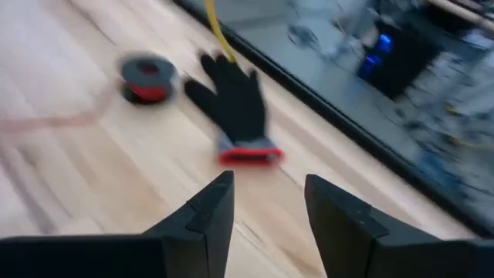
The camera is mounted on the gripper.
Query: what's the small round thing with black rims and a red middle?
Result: It looks like a spool of red wire or thread.
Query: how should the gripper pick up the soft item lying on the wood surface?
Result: Pinch a fold of the fabric.
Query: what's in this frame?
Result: A blurry view past two black gripper fingers of a light wood surface with a work glove and a small spool on it, and a cluttered grey area beyond a dark edge.
Query: In this picture, the glove at [235, 104] is left of the gripper or right?
Result: left
